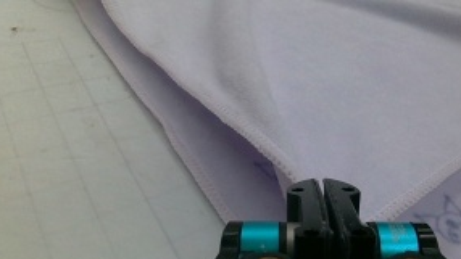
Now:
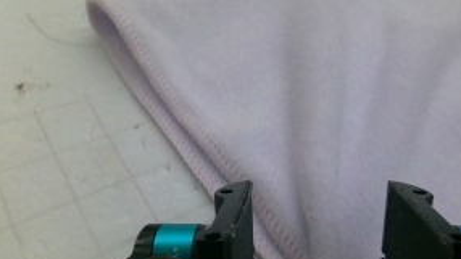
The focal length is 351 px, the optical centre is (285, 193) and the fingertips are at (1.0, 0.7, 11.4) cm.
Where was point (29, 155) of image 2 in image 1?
[15, 64]
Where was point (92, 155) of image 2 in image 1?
[57, 67]
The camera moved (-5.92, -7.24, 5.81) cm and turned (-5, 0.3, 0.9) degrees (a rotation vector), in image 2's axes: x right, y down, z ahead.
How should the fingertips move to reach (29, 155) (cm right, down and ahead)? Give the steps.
Same point in image 1: (15, 64)
Lens distortion: small
Corrected for the turn = (15, 64) rotated by (5, -0.3, -0.9) degrees = (0, 32)
Shift in y = 32 - 155 = -123 px
Pixels from centre = 32 - 193 = -161 px
Depth = (focal length · move down - pixels from centre · move ahead) / shift = (351 · (-7.24) - (-161) · 5.81) / (-123) = (-2541.24 - (-935.41)) / (-123) = -1605.83 / (-123) = 13.1 cm
Right of the camera = (x - centre x) · depth / focal length = (29 - 285) · 13.1 / 351 = -9.6 cm
Down from the camera = (y - centre y) · depth / focal length = (155 - 193) · 13.1 / 351 = -1.4 cm
Offset = (right, down, depth) - fingertips = (-9.6, -1.4, 13.1) - (1.0, 0.7, 11.4) = (-10.6, -2.1, 1.7) cm
Between the fingers? no
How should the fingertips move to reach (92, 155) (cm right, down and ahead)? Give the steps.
Same point in image 1: (57, 67)
Lens distortion: small
Corrected for the turn = (57, 67) rotated by (5, -0.3, -0.9) degrees = (44, 35)
Shift in y = 35 - 155 = -120 px
Pixels from centre = 35 - 193 = -158 px
Depth = (focal length · move down - pixels from centre · move ahead) / shift = (351 · (-7.24) - (-158) · 5.81) / (-120) = (-2541.24 - (-917.98)) / (-120) = -1623.26 / (-120) = 13.5 cm
Right of the camera = (x - centre x) · depth / focal length = (92 - 285) · 13.5 / 351 = -7.4 cm
Down from the camera = (y - centre y) · depth / focal length = (155 - 193) · 13.5 / 351 = -1.5 cm
Offset = (right, down, depth) - fingertips = (-7.4, -1.5, 13.5) - (1.0, 0.7, 11.4) = (-8.4, -2.2, 2.1) cm
Between the fingers? no
